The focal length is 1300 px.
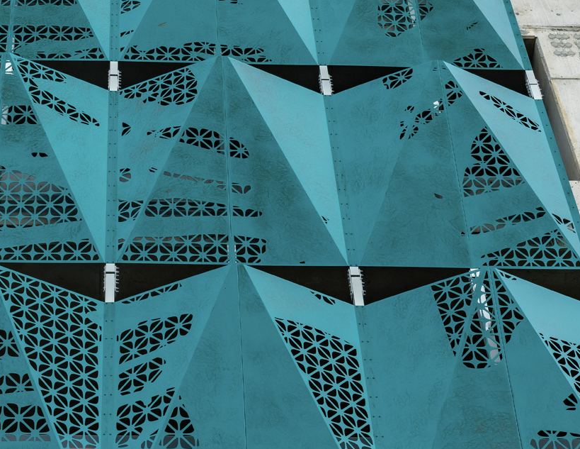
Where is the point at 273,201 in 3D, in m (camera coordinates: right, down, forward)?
(-0.25, -0.34, 18.64)

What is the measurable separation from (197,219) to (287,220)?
1292 millimetres

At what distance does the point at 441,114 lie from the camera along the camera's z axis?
19724 millimetres

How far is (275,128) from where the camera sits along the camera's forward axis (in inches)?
770

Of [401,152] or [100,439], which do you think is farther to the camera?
[401,152]

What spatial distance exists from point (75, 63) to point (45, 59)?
0.49 metres

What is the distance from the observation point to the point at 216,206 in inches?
725

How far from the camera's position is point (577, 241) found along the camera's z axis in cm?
1884

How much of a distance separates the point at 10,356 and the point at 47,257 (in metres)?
1.86

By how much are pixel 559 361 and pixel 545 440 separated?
1.23m

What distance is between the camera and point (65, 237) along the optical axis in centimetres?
1793

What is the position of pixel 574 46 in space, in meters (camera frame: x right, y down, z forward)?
(4.98, -3.12, 22.92)

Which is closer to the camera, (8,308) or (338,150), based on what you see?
(8,308)

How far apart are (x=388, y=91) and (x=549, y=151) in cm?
264

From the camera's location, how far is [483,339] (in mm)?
17266

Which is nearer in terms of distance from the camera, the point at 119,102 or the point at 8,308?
the point at 8,308

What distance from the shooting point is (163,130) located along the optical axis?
19.4 meters

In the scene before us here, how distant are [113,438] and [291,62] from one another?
25.2 feet

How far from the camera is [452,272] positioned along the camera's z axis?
18.2 meters

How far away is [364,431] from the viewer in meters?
16.5

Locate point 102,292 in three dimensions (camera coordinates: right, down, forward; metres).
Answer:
(-2.73, 0.99, 18.85)
